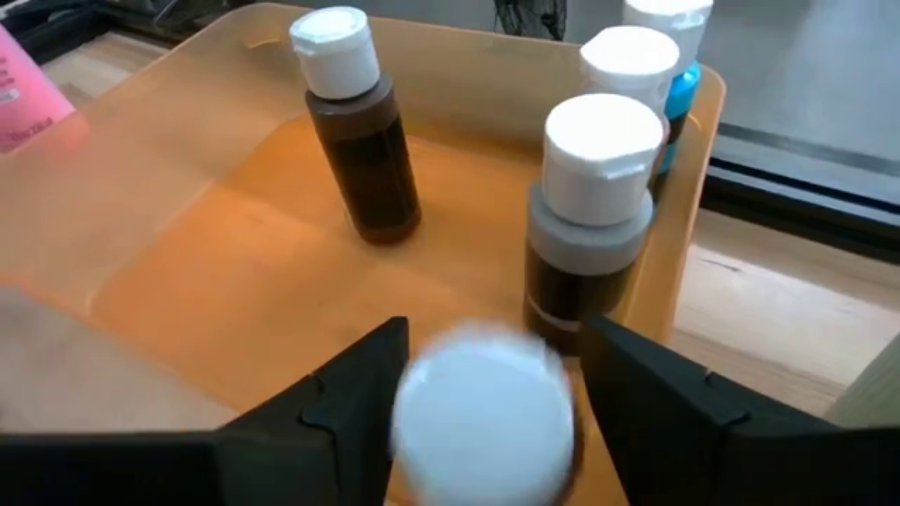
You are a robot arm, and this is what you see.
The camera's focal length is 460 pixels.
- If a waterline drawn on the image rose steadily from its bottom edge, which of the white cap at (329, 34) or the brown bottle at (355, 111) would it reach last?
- the white cap
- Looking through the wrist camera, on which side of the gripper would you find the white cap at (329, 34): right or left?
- left
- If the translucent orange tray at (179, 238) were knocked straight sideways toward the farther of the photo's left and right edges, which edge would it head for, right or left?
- right
